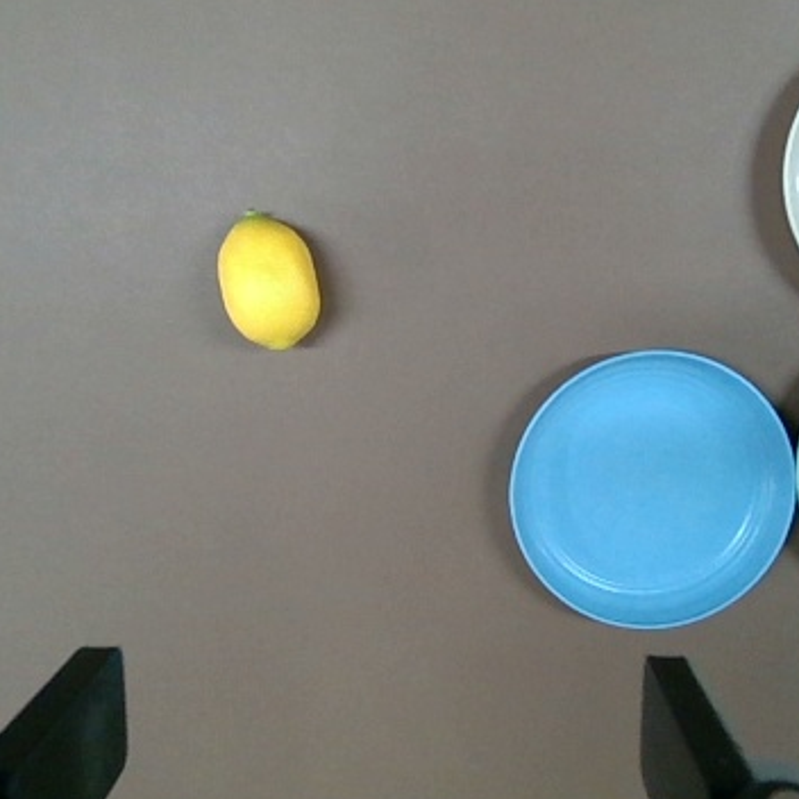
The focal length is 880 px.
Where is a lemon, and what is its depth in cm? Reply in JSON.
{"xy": [264, 259], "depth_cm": 54.8}
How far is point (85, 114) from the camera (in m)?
0.593
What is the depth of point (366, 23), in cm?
58.4
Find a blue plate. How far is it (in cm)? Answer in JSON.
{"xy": [652, 482], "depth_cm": 62.1}
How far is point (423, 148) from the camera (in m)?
0.596
